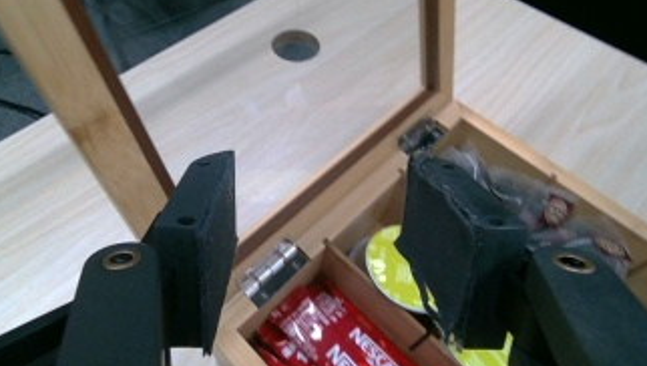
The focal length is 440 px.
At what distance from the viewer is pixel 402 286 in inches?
9.22

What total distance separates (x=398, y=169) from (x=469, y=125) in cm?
6.7

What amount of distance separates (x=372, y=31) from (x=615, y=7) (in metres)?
0.640

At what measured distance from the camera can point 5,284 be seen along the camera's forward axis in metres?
0.283

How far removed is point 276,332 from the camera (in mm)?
243

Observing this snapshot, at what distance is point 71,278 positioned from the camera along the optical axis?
0.291 meters

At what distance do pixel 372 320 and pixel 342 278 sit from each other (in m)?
0.031

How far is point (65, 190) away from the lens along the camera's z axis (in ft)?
1.075

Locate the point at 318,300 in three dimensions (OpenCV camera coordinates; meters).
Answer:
(-0.004, 0.068, 0.257)

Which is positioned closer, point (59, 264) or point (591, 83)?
point (59, 264)

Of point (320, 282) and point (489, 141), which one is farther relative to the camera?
point (489, 141)

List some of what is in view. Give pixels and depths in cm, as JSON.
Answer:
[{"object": "red sticks", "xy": [342, 352], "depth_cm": 23.1}, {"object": "metal hinge", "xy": [274, 266], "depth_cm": 23.4}]

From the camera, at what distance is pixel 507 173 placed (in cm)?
30.3

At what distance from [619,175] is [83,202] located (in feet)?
1.455

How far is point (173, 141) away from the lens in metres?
0.175

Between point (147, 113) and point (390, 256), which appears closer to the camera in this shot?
point (147, 113)

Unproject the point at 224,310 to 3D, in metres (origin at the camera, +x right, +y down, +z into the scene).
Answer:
(-0.051, 0.065, 0.219)

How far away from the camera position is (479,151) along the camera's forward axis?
31.4 cm
